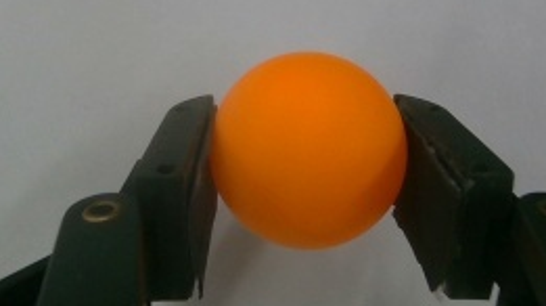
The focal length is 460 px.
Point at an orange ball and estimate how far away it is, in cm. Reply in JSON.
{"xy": [310, 141], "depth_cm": 7.0}
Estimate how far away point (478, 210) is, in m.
0.068
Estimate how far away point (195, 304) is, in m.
0.119
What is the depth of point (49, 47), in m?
0.154
